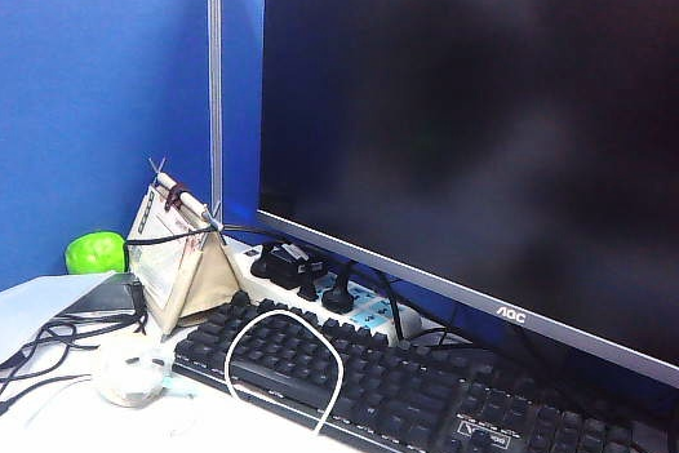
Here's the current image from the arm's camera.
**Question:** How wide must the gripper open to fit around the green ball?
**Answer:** 73mm, roughly.

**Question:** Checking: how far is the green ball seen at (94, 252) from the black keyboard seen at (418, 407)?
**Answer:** approx 438mm

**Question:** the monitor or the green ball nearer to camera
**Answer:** It looks like the monitor is nearer.

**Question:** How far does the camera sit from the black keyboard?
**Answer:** Around 540mm.

